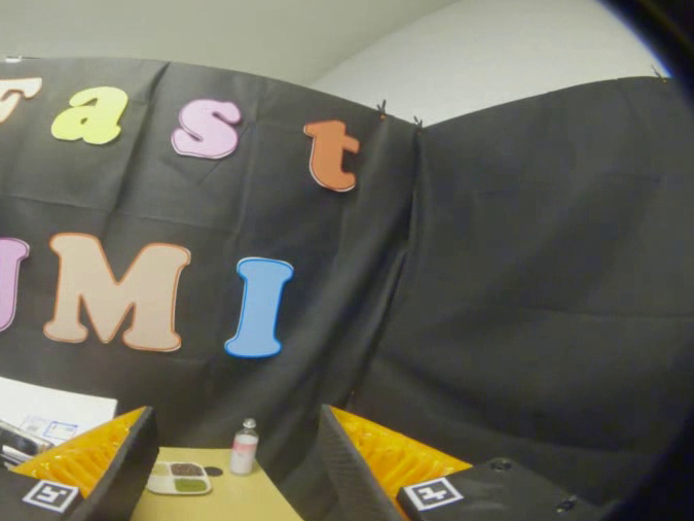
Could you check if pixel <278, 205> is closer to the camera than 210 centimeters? Yes.
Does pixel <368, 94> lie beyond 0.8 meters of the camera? Yes.
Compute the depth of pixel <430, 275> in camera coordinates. Roughly 101 centimeters.
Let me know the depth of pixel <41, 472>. 5 centimeters or so.
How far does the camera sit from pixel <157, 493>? It's 46 centimeters away.
